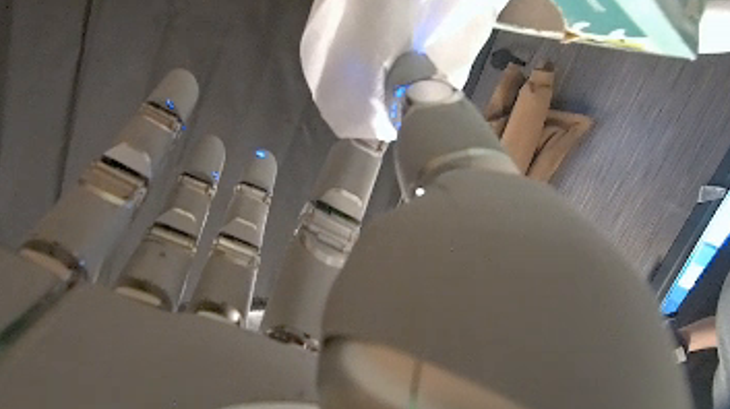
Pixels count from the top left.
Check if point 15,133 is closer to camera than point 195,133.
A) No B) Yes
B
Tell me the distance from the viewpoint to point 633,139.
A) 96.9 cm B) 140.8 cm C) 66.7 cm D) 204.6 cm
D
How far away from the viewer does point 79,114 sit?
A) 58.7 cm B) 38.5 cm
A
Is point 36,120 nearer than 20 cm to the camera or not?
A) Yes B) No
B
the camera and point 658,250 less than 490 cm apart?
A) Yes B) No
A
